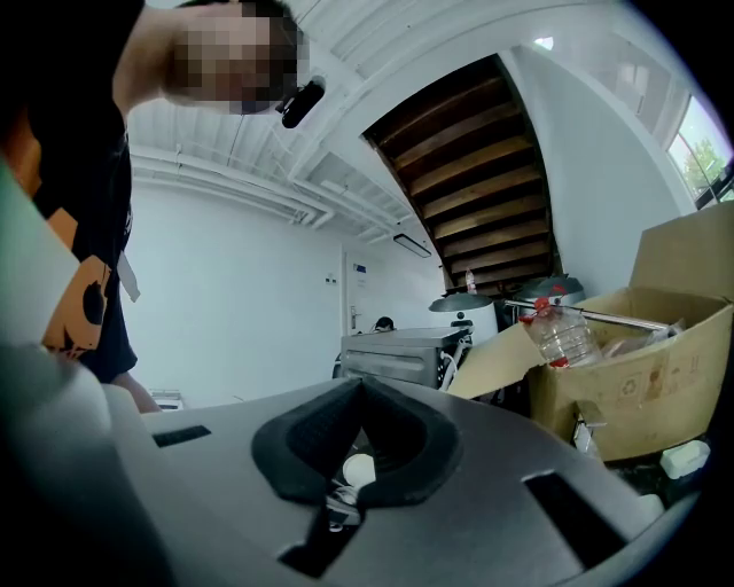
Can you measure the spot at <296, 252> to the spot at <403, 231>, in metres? The direct distance between the spot at <296, 252> and the spot at <403, 231> works out to 1.70 meters.
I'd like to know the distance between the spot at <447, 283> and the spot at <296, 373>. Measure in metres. The segment joining the spot at <447, 283> and the spot at <296, 373> has a length of 2.21 meters.
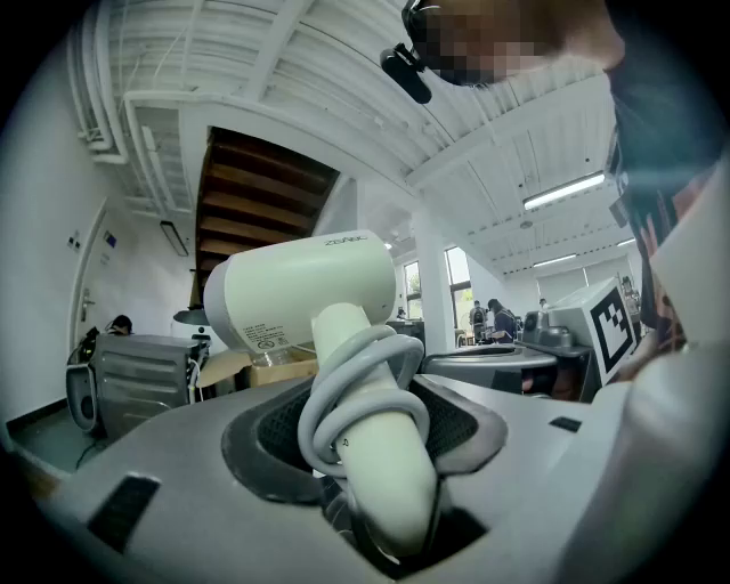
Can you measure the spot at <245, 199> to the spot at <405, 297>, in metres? The direct distance between the spot at <245, 199> and the spot at <405, 297> works out to 4.20 meters.
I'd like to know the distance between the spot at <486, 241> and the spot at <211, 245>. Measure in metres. The segment joining the spot at <486, 241> and the spot at <211, 245> has a length of 4.08 meters.
